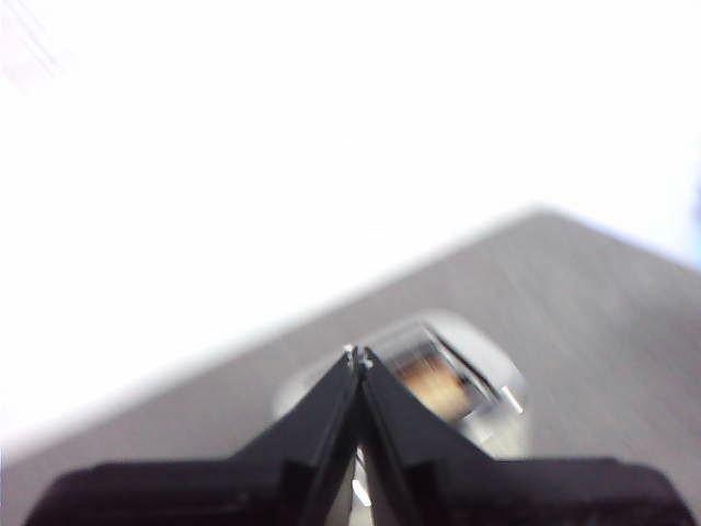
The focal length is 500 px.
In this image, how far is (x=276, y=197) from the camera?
83.6cm

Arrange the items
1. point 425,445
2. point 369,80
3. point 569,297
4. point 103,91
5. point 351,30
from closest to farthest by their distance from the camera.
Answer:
point 425,445 → point 103,91 → point 351,30 → point 369,80 → point 569,297

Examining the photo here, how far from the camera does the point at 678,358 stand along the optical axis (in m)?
0.74

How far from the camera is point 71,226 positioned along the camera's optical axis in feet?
2.27

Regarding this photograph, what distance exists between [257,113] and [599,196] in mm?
962

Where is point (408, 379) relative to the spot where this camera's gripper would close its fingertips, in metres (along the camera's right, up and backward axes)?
(0.053, -0.098, -0.402)

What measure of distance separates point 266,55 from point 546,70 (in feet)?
2.01

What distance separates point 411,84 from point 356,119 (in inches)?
4.82

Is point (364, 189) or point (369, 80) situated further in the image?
point (364, 189)

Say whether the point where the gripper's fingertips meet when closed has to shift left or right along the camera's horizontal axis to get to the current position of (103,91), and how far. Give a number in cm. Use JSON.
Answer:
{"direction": "left", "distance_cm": 33.2}

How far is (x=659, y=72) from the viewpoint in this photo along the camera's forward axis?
1.25m

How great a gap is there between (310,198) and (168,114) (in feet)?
0.88

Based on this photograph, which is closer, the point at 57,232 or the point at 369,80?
the point at 57,232

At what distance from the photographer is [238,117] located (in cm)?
75.1

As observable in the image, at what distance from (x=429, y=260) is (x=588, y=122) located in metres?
0.53

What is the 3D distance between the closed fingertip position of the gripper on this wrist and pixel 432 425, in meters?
0.05

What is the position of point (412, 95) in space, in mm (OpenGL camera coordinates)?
(96, 301, -893)

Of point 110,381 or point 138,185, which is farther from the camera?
point 110,381

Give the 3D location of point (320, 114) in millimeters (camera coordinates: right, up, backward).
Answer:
(-63, 245, -817)

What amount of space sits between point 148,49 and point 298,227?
355mm

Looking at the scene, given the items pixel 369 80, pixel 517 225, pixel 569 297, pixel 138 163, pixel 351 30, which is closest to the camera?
pixel 138 163

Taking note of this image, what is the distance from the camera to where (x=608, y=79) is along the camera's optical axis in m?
1.15

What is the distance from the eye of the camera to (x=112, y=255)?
736 mm

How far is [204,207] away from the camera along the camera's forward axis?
0.78m

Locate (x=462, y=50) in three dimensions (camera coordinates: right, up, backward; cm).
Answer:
(18.9, 38.7, -90.7)

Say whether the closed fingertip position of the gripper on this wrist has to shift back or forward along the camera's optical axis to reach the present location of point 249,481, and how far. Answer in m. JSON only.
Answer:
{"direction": "back", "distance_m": 0.078}

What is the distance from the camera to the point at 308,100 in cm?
79.6
